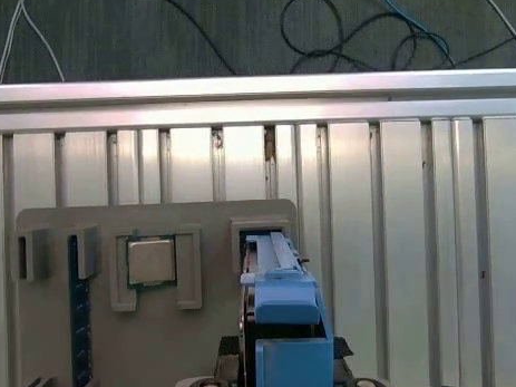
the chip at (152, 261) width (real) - 3.2 cm
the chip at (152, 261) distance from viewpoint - 31.6 cm
